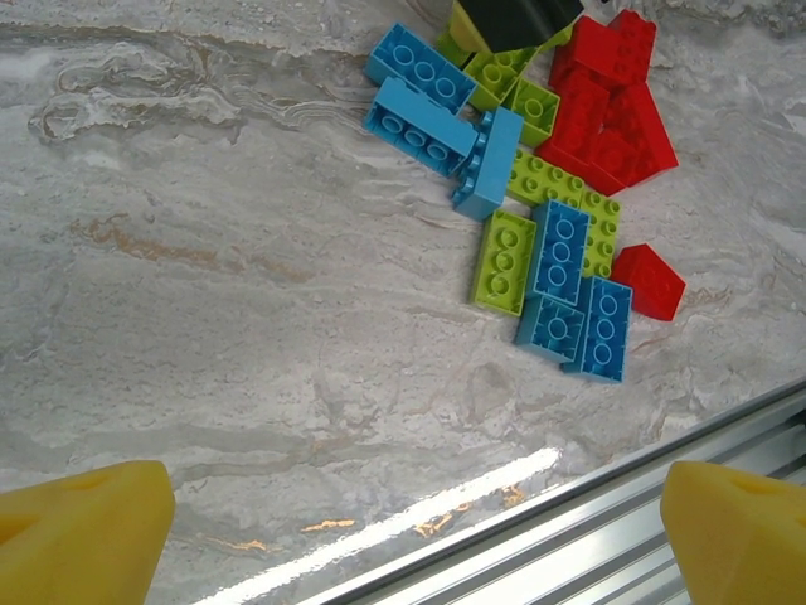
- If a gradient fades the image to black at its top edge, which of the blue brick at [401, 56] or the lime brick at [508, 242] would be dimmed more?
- the blue brick
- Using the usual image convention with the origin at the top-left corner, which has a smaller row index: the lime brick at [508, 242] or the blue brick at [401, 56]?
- the blue brick
